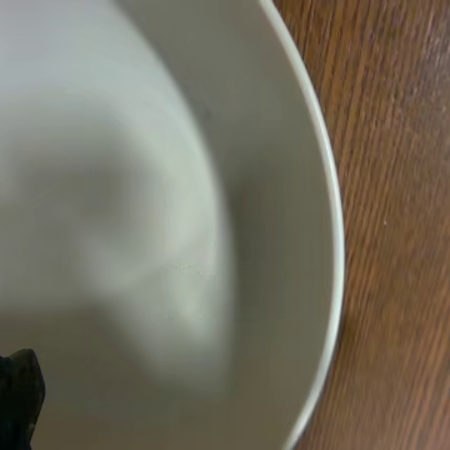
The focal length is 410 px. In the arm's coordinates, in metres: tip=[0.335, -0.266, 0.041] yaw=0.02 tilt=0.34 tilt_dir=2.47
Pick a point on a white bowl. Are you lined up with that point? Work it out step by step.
White bowl: at (93, 205)
Going straight down, the gripper lands at: (270, 305)
Error right in the image ~ -0.066 m
Error up in the image ~ 0.029 m
Image right, in the arm's axes = (cos(yaw), sin(yaw)) = (cos(0.02), sin(0.02)) = (1.000, 0.020)
Image up, in the arm's axes = (-sin(yaw), cos(yaw)) = (-0.020, 1.000)
Move = error right * image right + error up * image up = -0.066 * (1.000, 0.020) + 0.029 * (-0.020, 1.000) = (-0.067, 0.028) m
New position = tip + move = (0.335, -0.266) + (-0.067, 0.028) = (0.268, -0.238) m
Length of the move = sqrt((-0.067)**2 + 0.028**2) = 0.073 m
Lined up (within 0.02 m)? 0.073 >= 0.02, so no
